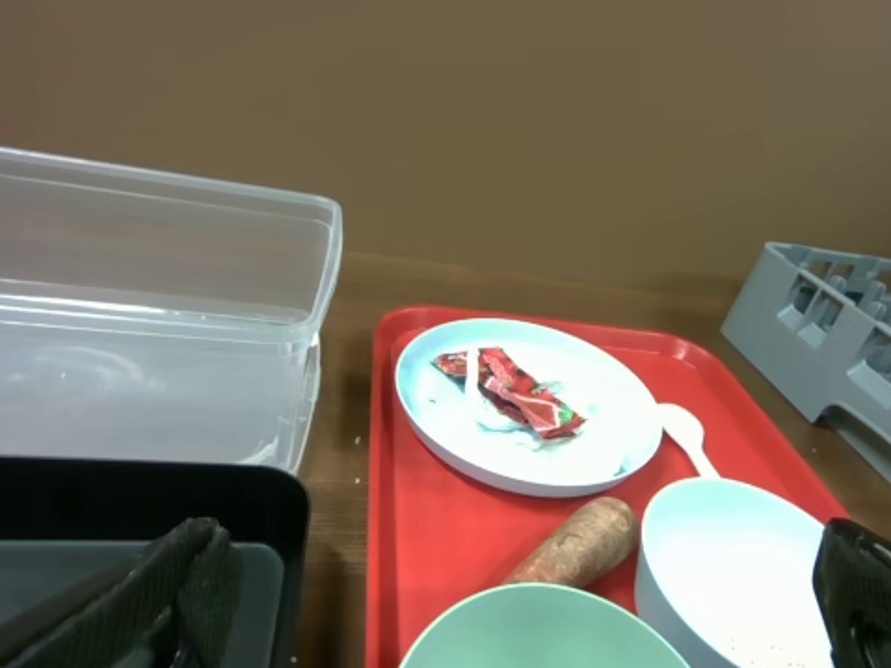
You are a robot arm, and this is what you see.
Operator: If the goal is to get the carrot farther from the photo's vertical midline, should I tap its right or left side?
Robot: left
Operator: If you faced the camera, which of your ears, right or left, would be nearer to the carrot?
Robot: left
